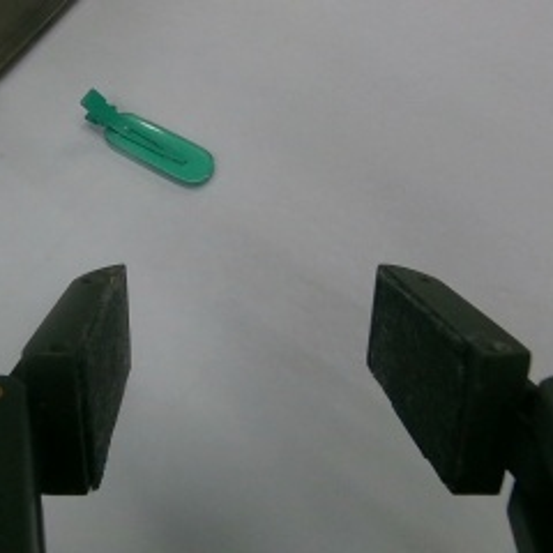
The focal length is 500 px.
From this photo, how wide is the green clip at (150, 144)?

1.5 cm

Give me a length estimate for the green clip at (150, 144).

5.3 cm

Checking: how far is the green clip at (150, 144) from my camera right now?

18.0 cm

